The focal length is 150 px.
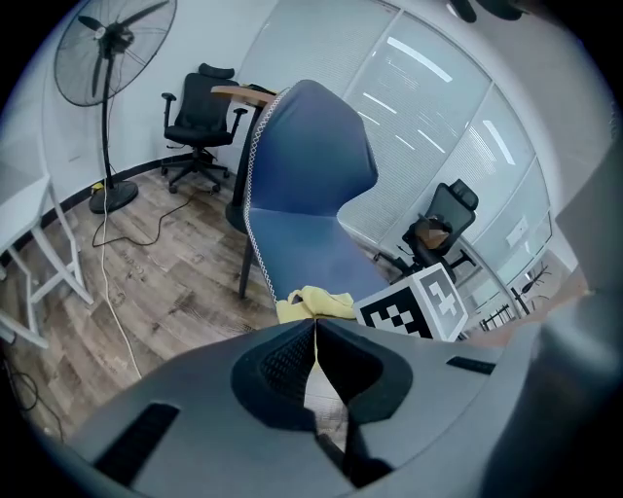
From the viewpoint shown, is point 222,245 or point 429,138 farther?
point 429,138

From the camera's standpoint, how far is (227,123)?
1040mm

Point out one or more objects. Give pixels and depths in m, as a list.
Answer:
- chair [311,166]: 0.386 m
- cloth [313,304]: 0.226 m

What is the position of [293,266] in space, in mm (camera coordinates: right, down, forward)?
(-43, 42, 325)

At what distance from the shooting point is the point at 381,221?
1483mm

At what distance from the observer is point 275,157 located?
30.9cm

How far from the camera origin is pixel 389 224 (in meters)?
1.479

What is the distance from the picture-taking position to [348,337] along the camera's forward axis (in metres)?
0.074

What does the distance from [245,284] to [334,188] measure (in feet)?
1.614

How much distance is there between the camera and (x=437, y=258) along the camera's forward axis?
1.077 m

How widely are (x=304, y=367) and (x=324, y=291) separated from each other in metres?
0.170

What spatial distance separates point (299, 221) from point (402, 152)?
128.9 cm

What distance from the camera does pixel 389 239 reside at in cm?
157.7

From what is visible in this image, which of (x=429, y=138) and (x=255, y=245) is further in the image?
(x=429, y=138)

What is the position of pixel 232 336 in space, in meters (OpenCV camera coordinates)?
(-0.312, 0.346, 0.478)

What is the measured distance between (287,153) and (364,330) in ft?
1.256

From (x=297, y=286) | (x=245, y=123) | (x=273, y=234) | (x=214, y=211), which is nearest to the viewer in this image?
(x=297, y=286)

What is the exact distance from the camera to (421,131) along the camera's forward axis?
0.910m
